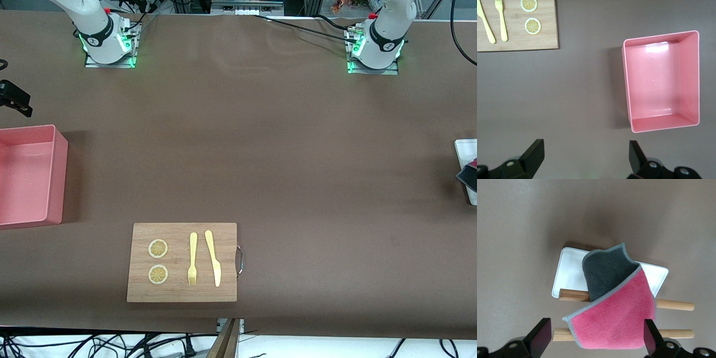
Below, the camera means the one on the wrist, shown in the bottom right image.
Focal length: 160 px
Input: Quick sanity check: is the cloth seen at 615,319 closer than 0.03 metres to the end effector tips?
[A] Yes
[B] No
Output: B
